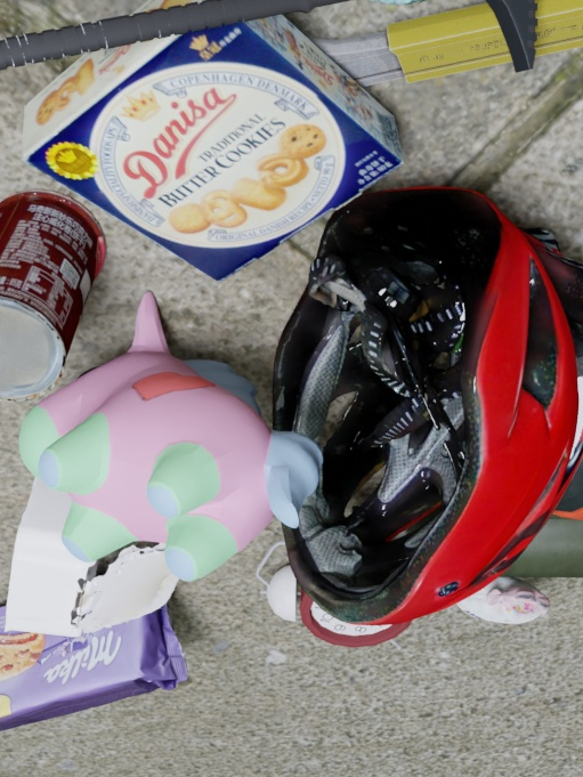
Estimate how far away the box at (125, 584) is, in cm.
75.1
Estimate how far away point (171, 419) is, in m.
0.55
